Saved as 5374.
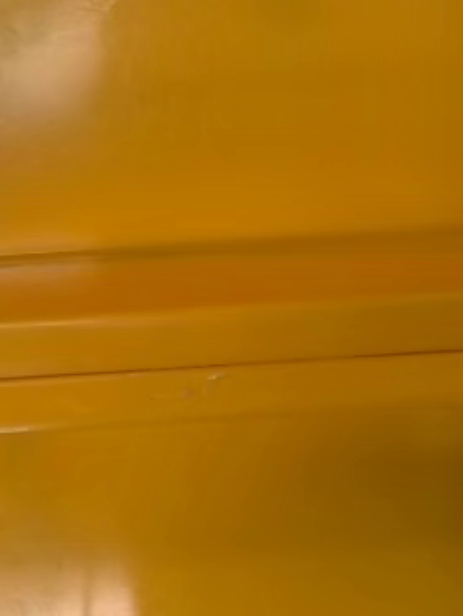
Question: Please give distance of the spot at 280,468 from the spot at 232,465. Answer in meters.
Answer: Somewhere around 0.018 m.

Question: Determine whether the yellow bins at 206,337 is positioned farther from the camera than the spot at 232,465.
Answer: no

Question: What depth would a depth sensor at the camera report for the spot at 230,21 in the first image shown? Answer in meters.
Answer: I'd say 0.227 m.

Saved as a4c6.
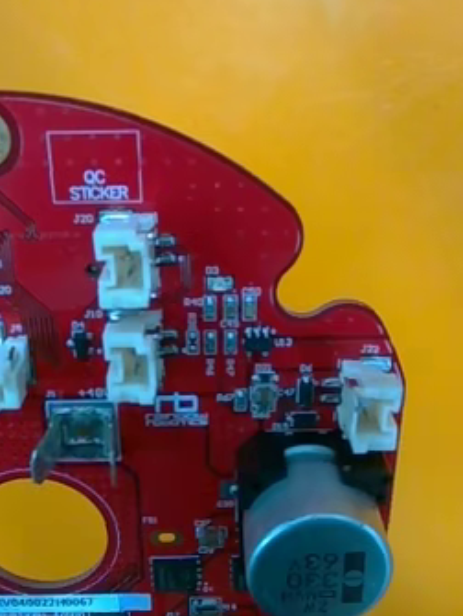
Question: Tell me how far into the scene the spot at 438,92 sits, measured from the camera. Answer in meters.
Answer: Its depth is about 0.144 m.

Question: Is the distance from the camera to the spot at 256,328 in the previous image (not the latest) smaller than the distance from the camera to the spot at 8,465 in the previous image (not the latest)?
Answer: yes

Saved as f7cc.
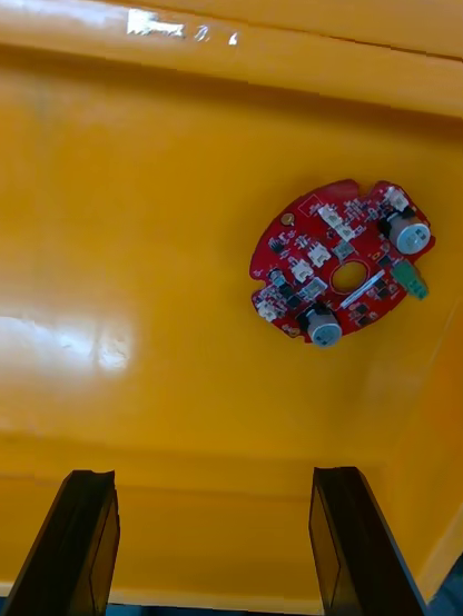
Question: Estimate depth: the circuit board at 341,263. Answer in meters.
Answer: Maybe 0.217 m.

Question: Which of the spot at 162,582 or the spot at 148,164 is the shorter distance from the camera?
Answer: The spot at 148,164.

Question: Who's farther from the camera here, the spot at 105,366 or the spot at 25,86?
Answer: The spot at 105,366 lies farther out.

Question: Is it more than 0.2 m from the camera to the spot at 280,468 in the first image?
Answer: yes

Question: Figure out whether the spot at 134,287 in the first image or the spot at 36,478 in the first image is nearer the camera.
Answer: Closer: the spot at 134,287 in the first image

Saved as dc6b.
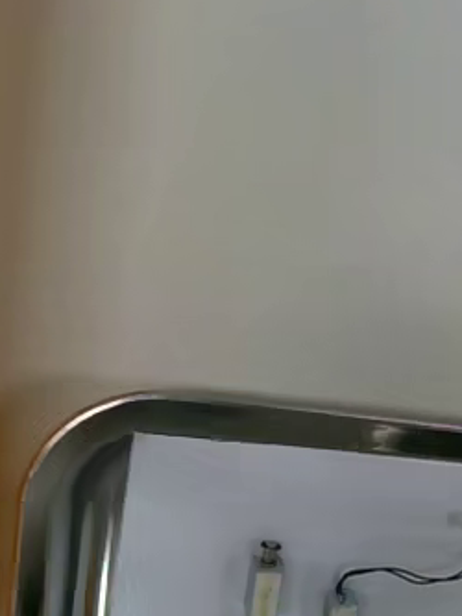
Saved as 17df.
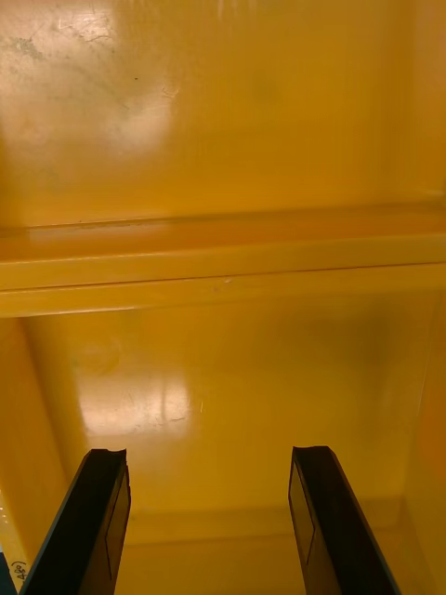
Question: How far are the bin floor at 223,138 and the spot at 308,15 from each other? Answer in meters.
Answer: Somewhere around 0.079 m.

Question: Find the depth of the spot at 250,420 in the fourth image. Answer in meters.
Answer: Somewhere near 0.215 m.

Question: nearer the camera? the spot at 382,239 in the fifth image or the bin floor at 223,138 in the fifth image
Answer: The closer one is the spot at 382,239 in the fifth image.

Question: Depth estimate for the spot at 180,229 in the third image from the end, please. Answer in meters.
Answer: Its depth is about 0.215 m.

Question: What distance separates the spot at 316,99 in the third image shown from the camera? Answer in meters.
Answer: It's about 0.187 m away.

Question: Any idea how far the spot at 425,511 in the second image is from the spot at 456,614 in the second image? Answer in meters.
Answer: Around 0.029 m, point to point.

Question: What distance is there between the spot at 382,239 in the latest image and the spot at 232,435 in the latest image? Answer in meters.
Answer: It's about 0.202 m.

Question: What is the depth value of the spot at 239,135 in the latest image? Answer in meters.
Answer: Roughly 0.221 m from the viewpoint.

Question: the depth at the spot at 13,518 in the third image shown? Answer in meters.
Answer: About 0.285 m from the camera.

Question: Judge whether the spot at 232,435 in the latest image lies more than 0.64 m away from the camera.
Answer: no

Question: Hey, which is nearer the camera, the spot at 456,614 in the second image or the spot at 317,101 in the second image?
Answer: The spot at 317,101 in the second image sits closer.

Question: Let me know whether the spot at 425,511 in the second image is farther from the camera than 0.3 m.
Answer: no

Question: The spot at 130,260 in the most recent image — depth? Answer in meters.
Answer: Close to 0.182 m.

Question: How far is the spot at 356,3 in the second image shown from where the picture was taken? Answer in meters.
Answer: About 0.142 m.

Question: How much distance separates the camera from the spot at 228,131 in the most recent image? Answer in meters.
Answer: It's roughly 0.221 m from the lens.

